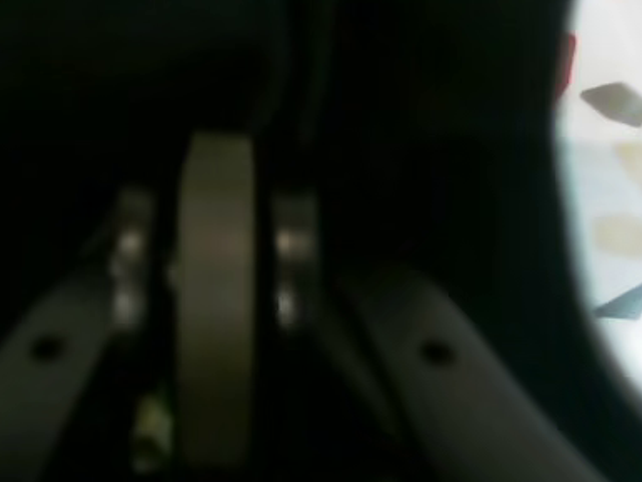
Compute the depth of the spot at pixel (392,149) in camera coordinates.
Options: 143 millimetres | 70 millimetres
143 millimetres
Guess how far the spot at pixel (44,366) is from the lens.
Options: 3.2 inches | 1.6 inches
3.2 inches
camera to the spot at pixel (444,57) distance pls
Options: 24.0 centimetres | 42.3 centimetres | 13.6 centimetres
13.6 centimetres
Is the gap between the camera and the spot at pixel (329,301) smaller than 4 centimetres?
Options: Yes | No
No
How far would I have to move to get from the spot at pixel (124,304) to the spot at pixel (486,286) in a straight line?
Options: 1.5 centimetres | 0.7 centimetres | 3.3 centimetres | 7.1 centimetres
7.1 centimetres
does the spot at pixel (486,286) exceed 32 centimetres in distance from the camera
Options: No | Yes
No
